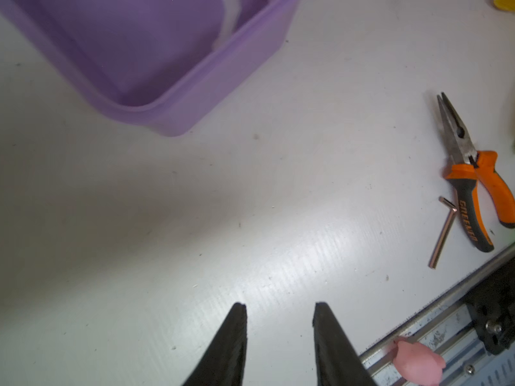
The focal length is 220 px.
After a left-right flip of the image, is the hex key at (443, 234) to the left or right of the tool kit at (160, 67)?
left
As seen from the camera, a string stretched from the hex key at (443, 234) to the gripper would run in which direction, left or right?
left
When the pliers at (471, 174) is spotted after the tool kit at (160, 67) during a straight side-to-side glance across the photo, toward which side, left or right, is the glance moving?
right
